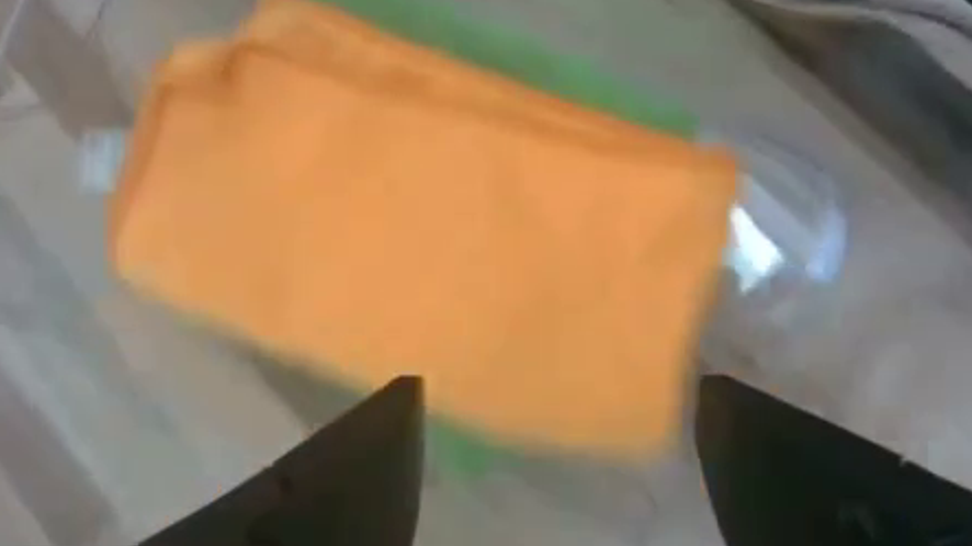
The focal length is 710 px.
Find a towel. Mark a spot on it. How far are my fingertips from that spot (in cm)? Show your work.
Where the fingertips would meet: at (559, 398), depth ≈ 10.9 cm
Towel: at (409, 220), depth ≈ 22.0 cm
Forward = object depth − fingertip depth = 22.0 − 10.9 = 11.1 cm
Right of the fingertips ≈ -3.6 cm
Down from the fingertips ≈ -3.6 cm
Distance = √(forward² + right² + down²) = √(11.1² + (-3.6)² + (-3.6)²) = 12.2 cm
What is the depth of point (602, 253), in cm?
20.3
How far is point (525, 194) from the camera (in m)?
0.21
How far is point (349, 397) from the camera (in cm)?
27.9
